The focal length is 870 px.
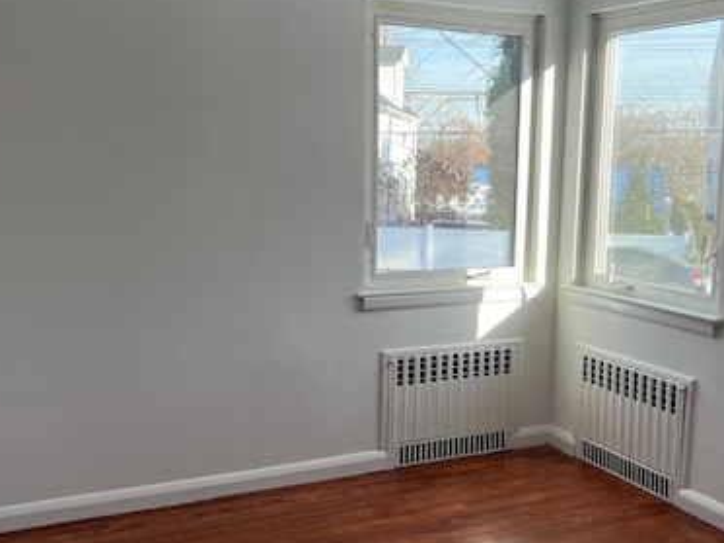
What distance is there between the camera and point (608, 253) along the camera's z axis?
383 centimetres

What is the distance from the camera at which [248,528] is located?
128 inches

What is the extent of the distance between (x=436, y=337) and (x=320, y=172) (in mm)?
909

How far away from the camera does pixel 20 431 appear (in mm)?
3225

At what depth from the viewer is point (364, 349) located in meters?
3.70

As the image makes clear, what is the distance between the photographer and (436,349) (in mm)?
3810

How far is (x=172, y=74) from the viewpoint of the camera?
3233 millimetres

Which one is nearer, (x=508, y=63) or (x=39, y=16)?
(x=39, y=16)

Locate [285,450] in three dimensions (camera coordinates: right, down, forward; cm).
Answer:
(-31, 74, 362)

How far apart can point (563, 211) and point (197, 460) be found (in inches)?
76.9

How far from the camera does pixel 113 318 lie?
3288mm

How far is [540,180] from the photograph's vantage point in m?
3.93

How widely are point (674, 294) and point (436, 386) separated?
1098 millimetres

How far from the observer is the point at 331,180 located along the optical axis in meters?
3.53

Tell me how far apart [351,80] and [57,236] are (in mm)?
1258

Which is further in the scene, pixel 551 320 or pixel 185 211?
pixel 551 320

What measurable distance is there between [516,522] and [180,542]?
1236 millimetres

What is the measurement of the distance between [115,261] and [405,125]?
4.30 feet

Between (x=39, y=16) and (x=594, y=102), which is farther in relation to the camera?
(x=594, y=102)

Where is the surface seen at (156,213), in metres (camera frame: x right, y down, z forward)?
(-0.75, -0.22, 3.28)

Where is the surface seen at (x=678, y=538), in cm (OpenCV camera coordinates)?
(116, 98, 311)
